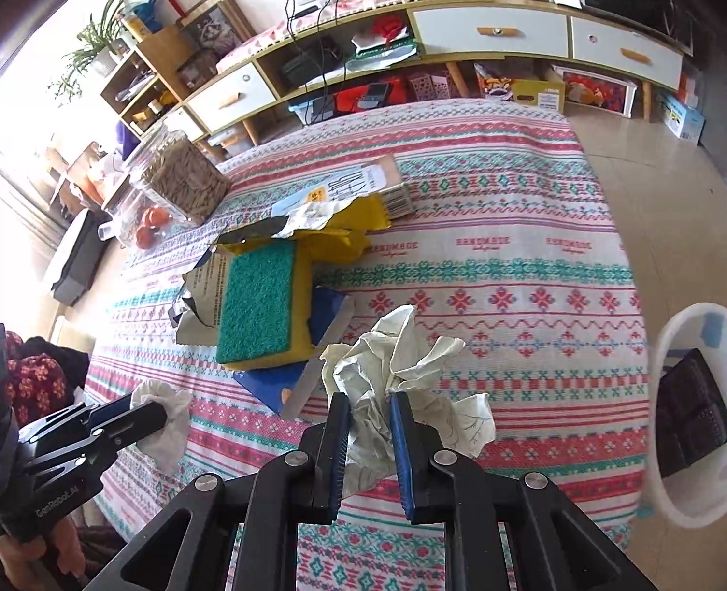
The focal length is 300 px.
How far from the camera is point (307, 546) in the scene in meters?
0.143

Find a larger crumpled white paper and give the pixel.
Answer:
(397, 363)

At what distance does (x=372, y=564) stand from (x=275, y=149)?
476 mm

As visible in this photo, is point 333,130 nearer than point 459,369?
No

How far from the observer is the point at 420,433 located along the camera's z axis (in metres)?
0.085

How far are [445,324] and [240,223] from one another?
261mm

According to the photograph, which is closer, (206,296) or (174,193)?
(206,296)

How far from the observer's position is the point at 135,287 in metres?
0.381

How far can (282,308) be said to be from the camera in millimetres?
173

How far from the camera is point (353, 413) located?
112mm

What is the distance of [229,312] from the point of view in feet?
0.621

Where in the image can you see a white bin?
(697,411)

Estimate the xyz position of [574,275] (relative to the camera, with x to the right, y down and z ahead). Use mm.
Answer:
(150, -18, 174)

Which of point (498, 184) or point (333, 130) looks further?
point (333, 130)

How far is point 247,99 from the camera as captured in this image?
2.967 feet

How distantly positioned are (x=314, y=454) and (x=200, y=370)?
221 mm

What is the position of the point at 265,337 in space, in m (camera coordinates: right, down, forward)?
(-0.058, 0.024, 0.168)

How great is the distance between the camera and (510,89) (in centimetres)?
67.7

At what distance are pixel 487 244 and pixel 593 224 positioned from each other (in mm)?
102
